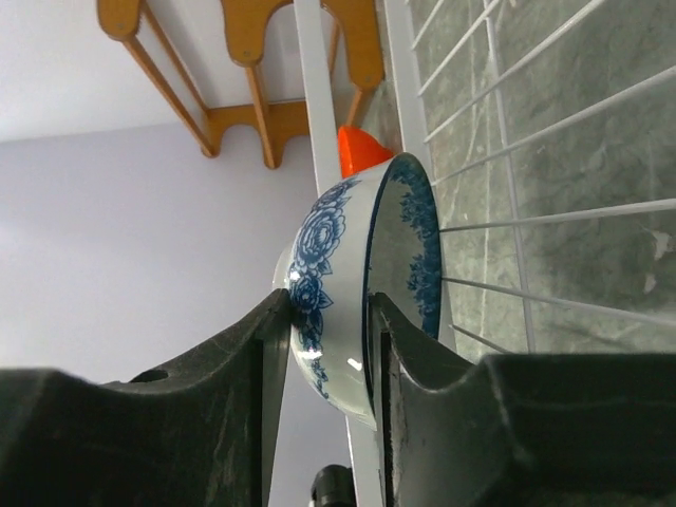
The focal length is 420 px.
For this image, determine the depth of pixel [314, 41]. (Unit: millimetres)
Close to 228 mm.
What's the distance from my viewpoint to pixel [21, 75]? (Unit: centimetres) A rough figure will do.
That's 66 cm.
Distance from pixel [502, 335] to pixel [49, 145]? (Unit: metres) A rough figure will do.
1.03 m or so.
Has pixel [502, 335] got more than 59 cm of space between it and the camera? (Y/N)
N
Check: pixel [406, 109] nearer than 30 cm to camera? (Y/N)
Y
